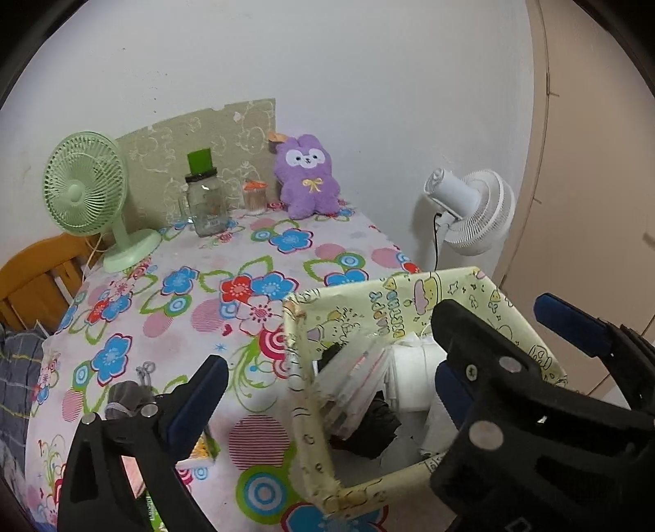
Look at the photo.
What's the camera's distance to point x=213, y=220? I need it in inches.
19.1

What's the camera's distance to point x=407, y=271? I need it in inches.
15.4

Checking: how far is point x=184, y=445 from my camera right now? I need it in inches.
2.5

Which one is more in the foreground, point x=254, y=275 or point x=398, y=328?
point x=398, y=328

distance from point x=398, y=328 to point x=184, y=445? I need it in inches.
8.5

